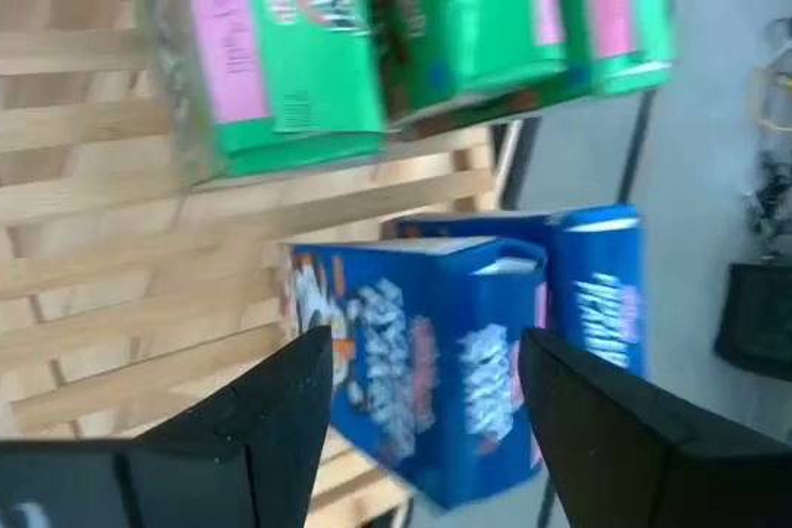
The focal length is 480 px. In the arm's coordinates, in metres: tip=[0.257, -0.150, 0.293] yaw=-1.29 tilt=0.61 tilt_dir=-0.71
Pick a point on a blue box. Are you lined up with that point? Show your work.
Blue box: pixel (443, 365)
Where the gripper would land if lowered vertically: (262, 295)
Error right in the image ≈ 0.019 m
Error up in the image ≈ -0.011 m
Image right, in the arm's axes = (cos(yaw), sin(yaw)) = (cos(-1.29), sin(-1.29)) = (0.277, -0.961)
Image up, in the arm's axes = (-sin(yaw), cos(yaw)) = (0.961, 0.277)
Move = error right · image right + error up · image up = 0.019 · (0.277, -0.961) + (-0.011) · (0.961, 0.277) = (-0.005, -0.021) m
Target = tip + move = (0.257, -0.150) + (-0.005, -0.021) = (0.252, -0.171) m
Distance to move = √((-0.005)² + (-0.021)²) = 0.022 m
Lined up (within 0.02 m)? 0.022 ≥ 0.02, so no
